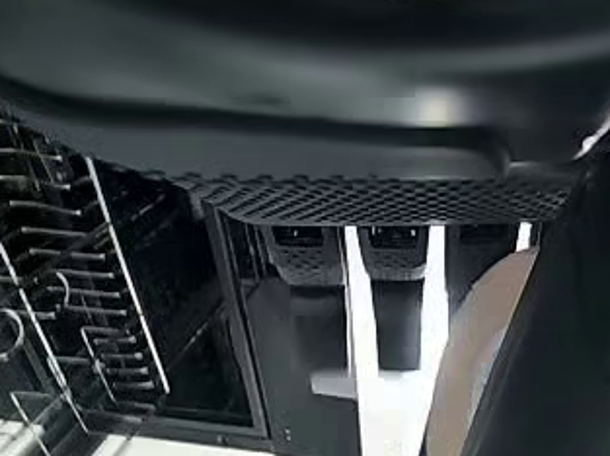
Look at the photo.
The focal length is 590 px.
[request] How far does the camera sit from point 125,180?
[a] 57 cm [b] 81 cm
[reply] [a] 57 cm
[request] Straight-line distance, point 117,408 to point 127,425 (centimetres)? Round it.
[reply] 2 cm
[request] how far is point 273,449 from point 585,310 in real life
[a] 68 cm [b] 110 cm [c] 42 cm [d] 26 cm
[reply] [a] 68 cm
